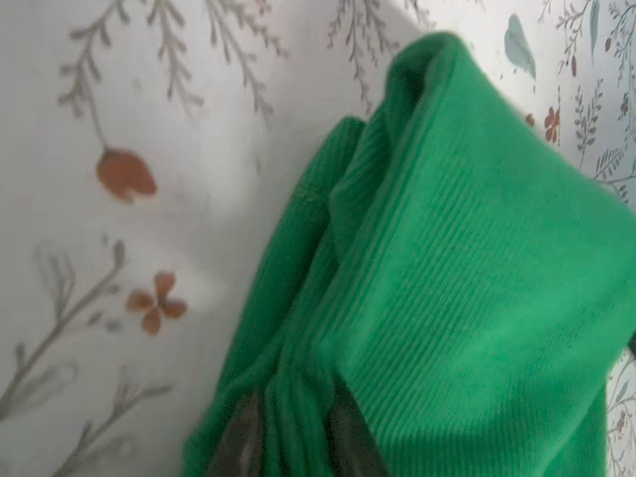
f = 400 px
**Question:** Move the jaws to point at the green cloth at pixel (459,279): how far each way in inches?
**Answer:** 1.6 inches to the right, 0.9 inches up

**Question:** How far in front of the tool tip does the green cloth at pixel (459,279) sit along the gripper's axis, ignoring sideways offset in inches?
**Answer:** 0.7 inches

